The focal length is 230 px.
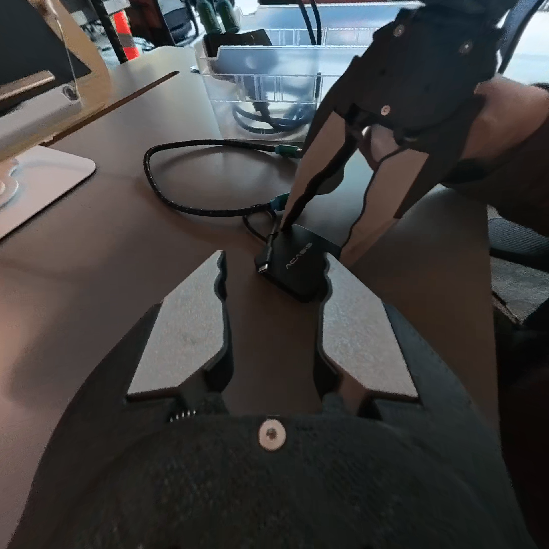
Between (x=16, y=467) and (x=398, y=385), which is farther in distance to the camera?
(x=16, y=467)

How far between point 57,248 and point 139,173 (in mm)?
131

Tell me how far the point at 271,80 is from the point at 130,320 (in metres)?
0.29

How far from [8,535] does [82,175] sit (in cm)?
33.5

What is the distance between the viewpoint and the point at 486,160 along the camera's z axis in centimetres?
19.2

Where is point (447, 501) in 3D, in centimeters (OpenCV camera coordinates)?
(3.1, 4.1, 4.1)

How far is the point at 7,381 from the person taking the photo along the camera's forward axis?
0.17m

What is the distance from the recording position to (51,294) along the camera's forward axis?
20.5 centimetres

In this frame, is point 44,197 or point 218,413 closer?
point 218,413

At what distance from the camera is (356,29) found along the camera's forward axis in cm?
35.7

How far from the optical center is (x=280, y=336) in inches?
6.96

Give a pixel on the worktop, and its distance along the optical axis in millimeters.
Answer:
(119,237), 240 millimeters

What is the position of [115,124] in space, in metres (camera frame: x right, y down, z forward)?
(-0.260, -0.245, 0.377)

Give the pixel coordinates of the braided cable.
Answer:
[185,209]

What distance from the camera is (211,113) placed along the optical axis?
389 millimetres

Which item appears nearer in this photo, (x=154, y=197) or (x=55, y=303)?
(x=55, y=303)

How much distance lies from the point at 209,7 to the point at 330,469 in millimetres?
407

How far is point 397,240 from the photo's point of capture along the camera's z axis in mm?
224

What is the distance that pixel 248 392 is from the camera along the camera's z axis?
0.16 meters
